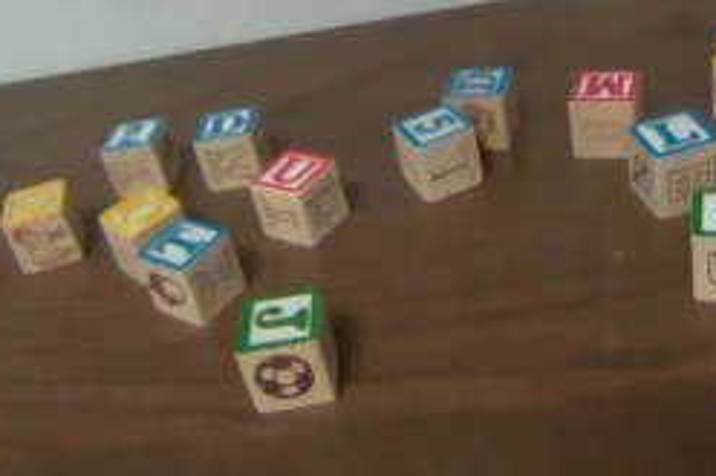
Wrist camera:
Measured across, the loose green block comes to 3.4 centimeters.
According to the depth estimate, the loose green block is 32.6 centimeters from the camera.
